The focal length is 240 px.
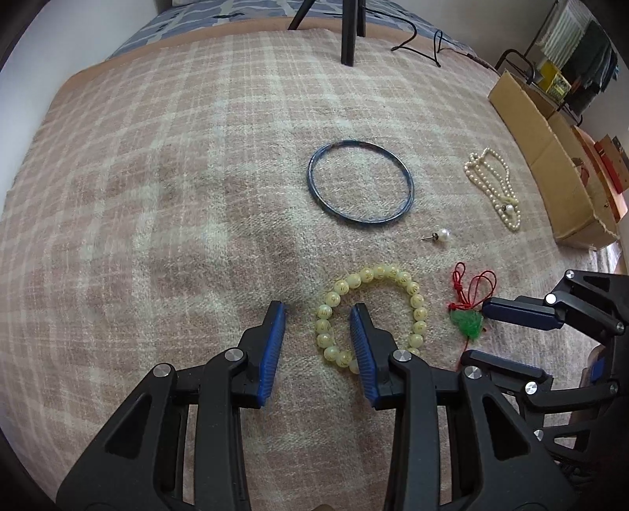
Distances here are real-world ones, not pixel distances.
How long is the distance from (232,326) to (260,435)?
0.193ft

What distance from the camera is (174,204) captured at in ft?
0.421

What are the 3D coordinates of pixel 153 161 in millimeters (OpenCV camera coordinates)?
(-116, -62, 138)

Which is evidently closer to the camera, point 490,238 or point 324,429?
point 324,429

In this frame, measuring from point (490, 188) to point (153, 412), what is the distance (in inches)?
10.03

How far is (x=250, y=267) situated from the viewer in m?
0.121

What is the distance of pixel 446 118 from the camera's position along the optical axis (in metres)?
0.199

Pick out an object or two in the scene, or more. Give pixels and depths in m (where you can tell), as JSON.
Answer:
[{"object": "cardboard box", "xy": [550, 157]}, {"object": "pearl necklace", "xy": [476, 167]}, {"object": "black tripod", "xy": [349, 31]}, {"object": "blue bangle", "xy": [411, 184]}, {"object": "plaid blanket", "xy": [157, 196], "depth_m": 0.129}, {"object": "yellow bead bracelet", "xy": [380, 271]}]

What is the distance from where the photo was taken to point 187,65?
0.191 metres

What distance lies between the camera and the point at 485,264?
140 mm

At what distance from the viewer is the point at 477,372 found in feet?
0.206

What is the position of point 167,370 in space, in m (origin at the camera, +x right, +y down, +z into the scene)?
(-0.051, 0.042, 0.064)

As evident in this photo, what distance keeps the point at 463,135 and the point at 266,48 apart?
0.245 meters

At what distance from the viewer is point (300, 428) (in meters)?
0.095

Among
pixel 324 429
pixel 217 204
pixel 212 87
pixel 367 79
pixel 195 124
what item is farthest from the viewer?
pixel 367 79

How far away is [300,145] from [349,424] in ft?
0.563

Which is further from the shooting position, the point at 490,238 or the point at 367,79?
the point at 367,79

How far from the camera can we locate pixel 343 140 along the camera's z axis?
16.2 cm
